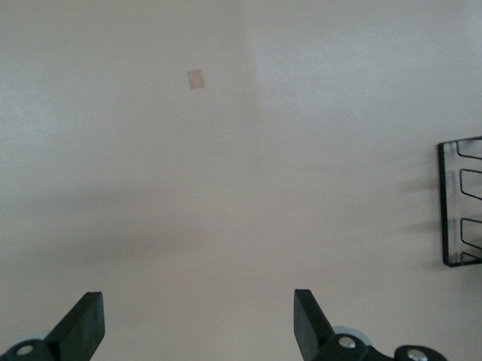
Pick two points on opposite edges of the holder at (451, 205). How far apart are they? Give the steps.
Actual size ≈ 23.0 cm
Edge pixels: (460, 139), (460, 265)
Apparent size = 265 - 139 = 126 px
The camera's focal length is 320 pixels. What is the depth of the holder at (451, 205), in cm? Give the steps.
Distance from the camera = focal length × actual size / apparent size = 320 × 23.0 / 126 = 58.4 cm
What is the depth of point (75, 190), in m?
0.55
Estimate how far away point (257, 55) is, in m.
0.53
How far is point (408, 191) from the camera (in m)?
0.56
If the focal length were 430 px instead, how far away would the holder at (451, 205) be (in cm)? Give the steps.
Distance from the camera = focal length × actual size / apparent size = 430 × 23.0 / 126 = 78.5 cm
